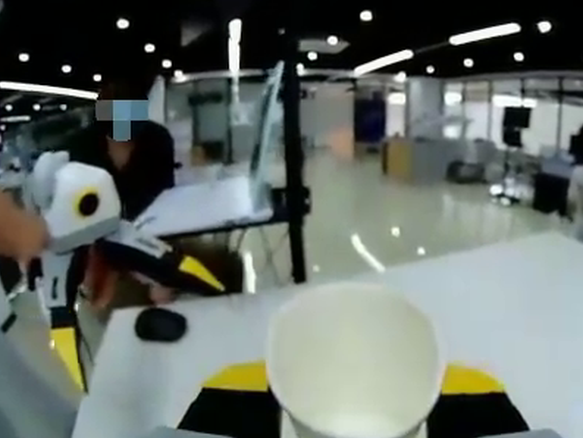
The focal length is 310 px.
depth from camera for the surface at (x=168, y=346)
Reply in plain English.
Roughly 0.42m from the viewpoint.
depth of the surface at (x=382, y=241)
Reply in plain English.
The depth is 3.00m.
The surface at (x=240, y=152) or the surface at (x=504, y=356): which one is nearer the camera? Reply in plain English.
The surface at (x=504, y=356), by the look of it.
